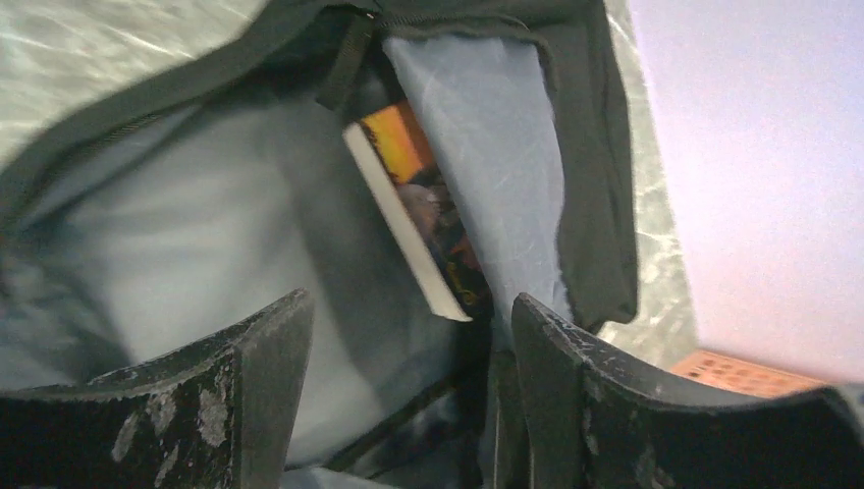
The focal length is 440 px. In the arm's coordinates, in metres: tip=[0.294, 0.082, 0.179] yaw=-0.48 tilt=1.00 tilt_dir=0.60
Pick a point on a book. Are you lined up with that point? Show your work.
Book: at (413, 209)
Going straight down, the gripper lands at: (274, 263)
Error right in the image ≈ 0.053 m
Error up in the image ≈ 0.033 m
Image right, in the arm's axes = (cos(yaw), sin(yaw)) = (cos(-0.48), sin(-0.48)) = (0.887, -0.462)
Image up, in the arm's axes = (-sin(yaw), cos(yaw)) = (0.462, 0.887)
Move = error right × image right + error up × image up = 0.053 × (0.887, -0.462) + 0.033 × (0.462, 0.887) = (0.062, 0.005) m
New position = tip + move = (0.294, 0.082) + (0.062, 0.005) = (0.356, 0.087) m
Length of the move = √(0.062² + 0.005²) = 0.062 m
Lined up (within 0.02 m)? 0.062 ≥ 0.02, so no
